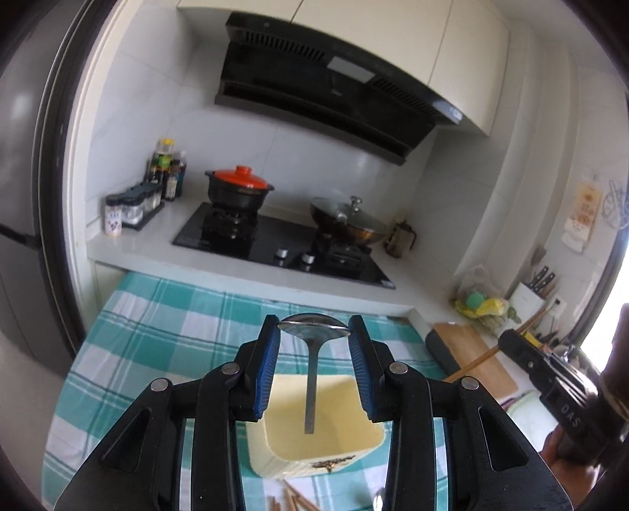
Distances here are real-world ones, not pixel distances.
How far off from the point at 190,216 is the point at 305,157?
1.854 feet

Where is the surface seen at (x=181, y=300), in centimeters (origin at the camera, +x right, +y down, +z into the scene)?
(-30.9, 9.6, 51.2)

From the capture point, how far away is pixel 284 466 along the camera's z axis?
0.205 meters

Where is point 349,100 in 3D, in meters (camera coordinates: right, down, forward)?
(0.146, -0.622, 0.793)

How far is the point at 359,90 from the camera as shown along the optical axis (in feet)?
2.475

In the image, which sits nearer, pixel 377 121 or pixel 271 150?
pixel 377 121

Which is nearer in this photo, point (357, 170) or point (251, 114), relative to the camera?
point (251, 114)

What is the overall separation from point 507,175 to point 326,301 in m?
0.886

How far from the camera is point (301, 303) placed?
2.169 ft

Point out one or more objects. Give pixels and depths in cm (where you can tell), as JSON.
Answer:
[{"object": "teal checked cloth", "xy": [157, 326], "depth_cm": 42.1}, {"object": "chopstick", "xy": [495, 350]}, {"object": "cream-yellow utensil box", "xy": [334, 444]}, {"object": "metal spoon", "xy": [313, 377], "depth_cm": 11.0}]

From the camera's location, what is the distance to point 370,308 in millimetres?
726

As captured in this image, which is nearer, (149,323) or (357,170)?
(149,323)

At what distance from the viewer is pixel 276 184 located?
107.0 centimetres

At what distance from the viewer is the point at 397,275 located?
97.2 centimetres

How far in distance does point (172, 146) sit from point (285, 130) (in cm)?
49.6

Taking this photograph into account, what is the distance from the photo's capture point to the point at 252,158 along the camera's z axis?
988mm

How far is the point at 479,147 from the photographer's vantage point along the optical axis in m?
0.790

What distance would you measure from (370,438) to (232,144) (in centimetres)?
109.8
